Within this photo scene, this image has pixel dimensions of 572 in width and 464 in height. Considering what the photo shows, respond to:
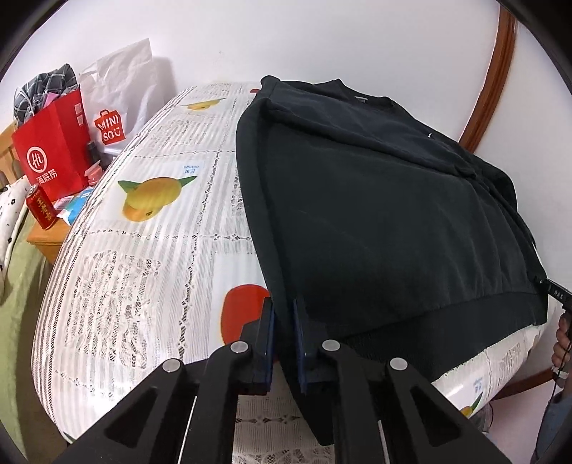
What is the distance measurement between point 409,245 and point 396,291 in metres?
0.052

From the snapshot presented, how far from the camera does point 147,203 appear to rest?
0.551 ft

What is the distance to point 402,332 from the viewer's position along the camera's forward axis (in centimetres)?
12.7

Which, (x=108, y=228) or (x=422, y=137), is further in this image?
(x=422, y=137)

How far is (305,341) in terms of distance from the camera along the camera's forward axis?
8.0 cm

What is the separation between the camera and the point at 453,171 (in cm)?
28.9

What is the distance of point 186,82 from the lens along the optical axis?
0.431 metres

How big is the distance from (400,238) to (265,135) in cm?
19.3

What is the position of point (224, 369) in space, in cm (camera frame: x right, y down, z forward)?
(-1.9, 4.1, 6.4)

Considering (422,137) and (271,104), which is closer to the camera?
(271,104)

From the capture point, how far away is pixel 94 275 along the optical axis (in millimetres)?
117

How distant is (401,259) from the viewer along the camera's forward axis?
0.160 metres

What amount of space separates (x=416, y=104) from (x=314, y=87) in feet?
1.209

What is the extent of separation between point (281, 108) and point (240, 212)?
18.2cm

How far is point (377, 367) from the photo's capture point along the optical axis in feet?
0.224

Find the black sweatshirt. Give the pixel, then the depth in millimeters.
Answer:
(375, 214), 186 millimeters

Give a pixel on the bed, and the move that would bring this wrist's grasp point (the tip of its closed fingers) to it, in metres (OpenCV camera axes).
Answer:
[143, 250], offset (-0.103, -0.032, 0.009)

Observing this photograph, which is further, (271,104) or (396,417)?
(271,104)

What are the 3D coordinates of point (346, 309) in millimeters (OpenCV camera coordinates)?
(41, 40, 133)
